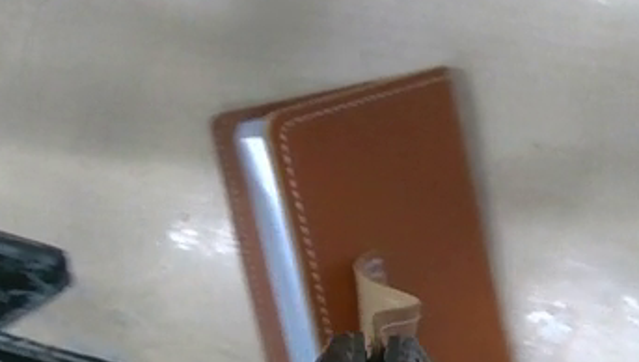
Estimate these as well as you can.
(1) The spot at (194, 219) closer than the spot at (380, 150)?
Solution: No
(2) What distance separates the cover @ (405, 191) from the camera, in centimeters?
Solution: 22.7 cm
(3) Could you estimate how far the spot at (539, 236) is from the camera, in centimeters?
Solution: 24.7 cm
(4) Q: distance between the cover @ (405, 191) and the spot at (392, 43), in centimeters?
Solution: 5.3 cm
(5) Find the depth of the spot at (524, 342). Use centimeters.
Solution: 25.4 cm
